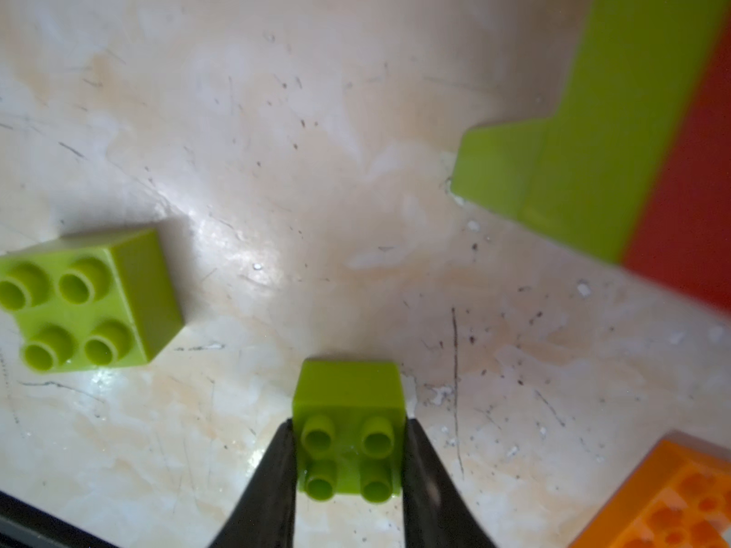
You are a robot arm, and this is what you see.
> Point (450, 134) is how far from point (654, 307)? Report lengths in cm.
Roughly 8.2 centimeters in a straight line.
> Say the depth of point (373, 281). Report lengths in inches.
Point (373, 281) sits about 3.7 inches away.
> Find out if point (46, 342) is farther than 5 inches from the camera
No.
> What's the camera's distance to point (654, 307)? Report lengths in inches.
Its depth is about 4.0 inches.
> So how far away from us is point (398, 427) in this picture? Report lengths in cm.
Close to 8.6 centimeters.
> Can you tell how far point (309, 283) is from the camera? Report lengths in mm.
Approximately 94 millimeters.
